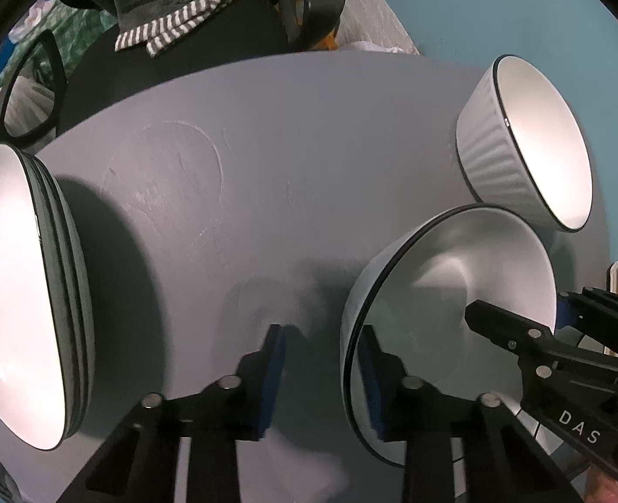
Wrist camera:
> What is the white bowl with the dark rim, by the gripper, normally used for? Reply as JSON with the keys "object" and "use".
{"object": "bowl", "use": "holding or serving food"}
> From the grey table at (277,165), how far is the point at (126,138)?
10 centimetres.
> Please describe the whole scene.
A black gripper reaches over a grey table, with one of its jaws inside a white, dark-rimmed bowl. A ribbed white cup lies tilted beside the bowl, and a stack of white dishes with dark rims is at the left. Beyond the table there is a black chair with a grey and white striped cloth on it.
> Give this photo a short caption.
Robot gripper at a white bowl
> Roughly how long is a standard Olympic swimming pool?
An Olympic swimming pool is 50 metres long.
